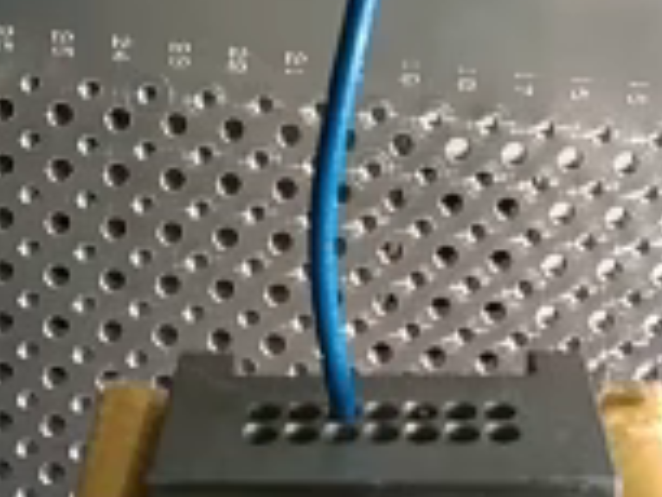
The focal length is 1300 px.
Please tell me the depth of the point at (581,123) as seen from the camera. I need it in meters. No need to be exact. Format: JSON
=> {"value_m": 0.45}
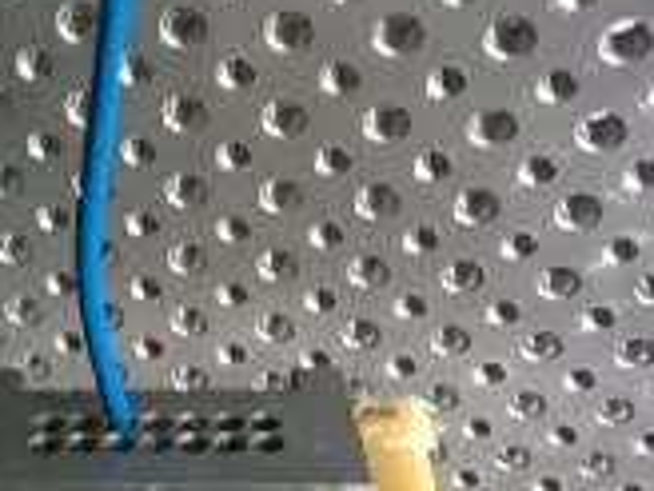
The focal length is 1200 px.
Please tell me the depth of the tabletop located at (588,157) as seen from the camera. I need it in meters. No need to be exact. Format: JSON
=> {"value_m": 0.25}
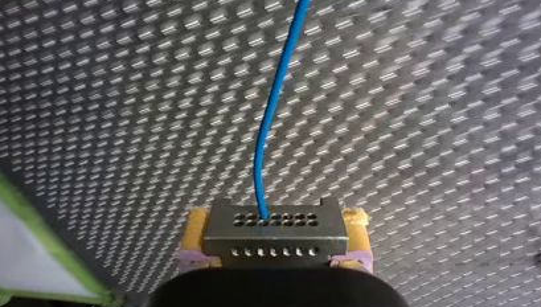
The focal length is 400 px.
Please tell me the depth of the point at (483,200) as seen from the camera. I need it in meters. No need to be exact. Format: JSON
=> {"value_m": 0.31}
